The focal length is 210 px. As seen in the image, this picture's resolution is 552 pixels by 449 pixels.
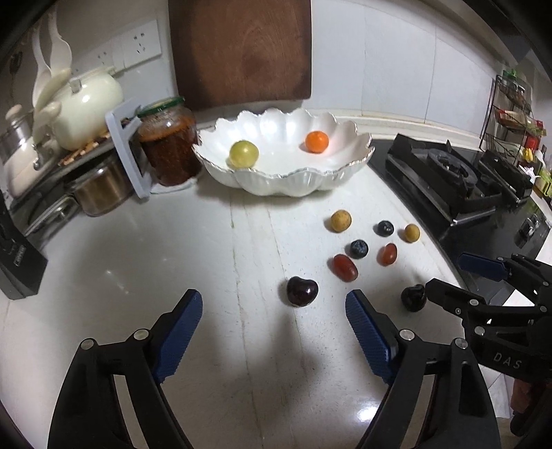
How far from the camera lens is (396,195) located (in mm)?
298

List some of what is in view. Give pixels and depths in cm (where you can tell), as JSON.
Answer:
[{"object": "wooden cutting board", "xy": [242, 48]}, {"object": "white desk", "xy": [145, 263], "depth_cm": 23.2}, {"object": "jar", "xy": [169, 142], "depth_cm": 27.5}]

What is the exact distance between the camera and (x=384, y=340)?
6.7cm

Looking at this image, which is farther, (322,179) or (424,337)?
(322,179)

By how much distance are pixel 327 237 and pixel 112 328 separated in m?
0.276

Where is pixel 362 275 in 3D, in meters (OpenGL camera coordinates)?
(0.094, -0.043, -0.208)

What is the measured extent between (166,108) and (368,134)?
31.9 cm

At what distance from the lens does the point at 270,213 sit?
0.279m

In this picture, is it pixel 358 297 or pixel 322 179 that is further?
pixel 322 179

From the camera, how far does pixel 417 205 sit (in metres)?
0.276

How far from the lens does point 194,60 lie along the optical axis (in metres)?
0.277

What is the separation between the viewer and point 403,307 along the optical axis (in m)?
0.177

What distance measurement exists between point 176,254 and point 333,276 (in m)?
0.184

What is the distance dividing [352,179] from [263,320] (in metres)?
0.263

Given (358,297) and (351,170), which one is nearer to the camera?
(358,297)

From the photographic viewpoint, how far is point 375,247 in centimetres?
23.2

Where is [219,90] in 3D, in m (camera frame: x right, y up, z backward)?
(-0.104, 0.281, -0.335)

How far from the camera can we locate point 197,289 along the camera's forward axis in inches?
8.15
